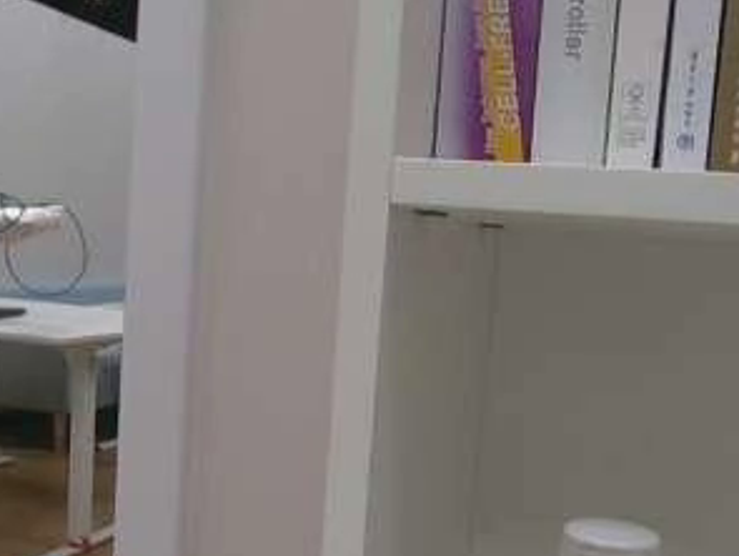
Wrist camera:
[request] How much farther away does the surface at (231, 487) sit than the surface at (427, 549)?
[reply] About 180 millimetres.
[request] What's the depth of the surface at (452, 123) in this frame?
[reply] About 437 millimetres.
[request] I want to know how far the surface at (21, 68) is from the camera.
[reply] About 4846 millimetres.
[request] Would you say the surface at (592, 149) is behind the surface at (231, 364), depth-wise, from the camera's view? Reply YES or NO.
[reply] NO.
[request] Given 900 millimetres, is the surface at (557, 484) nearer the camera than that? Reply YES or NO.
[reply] YES.
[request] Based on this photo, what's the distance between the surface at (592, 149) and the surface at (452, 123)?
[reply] About 62 millimetres.
